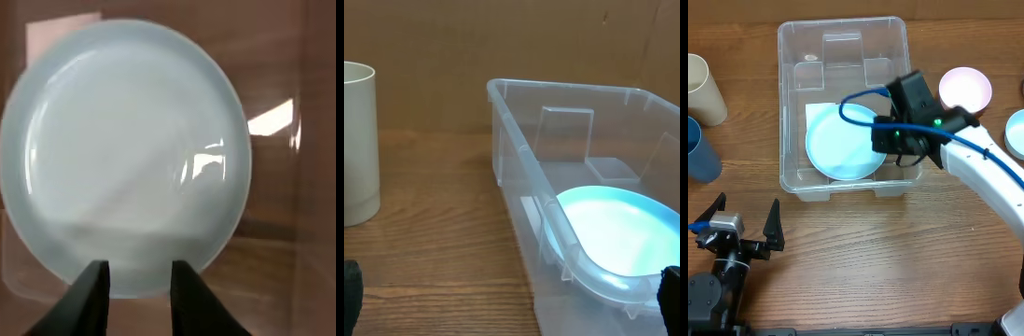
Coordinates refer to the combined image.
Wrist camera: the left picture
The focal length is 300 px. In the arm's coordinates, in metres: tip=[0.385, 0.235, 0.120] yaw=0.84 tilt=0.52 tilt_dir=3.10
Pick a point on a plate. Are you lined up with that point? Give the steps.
Plate: at (122, 149)
Spot straight below the gripper: (192, 216)
Gap right in the picture ≈ -0.049 m
Gap up in the picture ≈ 0.043 m
Picture right, in the arm's axes = (cos(yaw), sin(yaw)) = (cos(0.84), sin(0.84)) = (0.667, 0.745)
Picture up, in the arm's axes = (-sin(yaw), cos(yaw)) = (-0.745, 0.667)
Move = gap right × picture right + gap up × picture up = -0.049 × (0.667, 0.745) + 0.043 × (-0.745, 0.667) = (-0.065, -0.008) m
Target = tip + move = (0.385, 0.235) + (-0.065, -0.008) = (0.320, 0.227) m
Distance to move = √((-0.065)² + (-0.008)²) = 0.065 m
Lined up (within 0.02 m)? 0.065 ≥ 0.02, so no
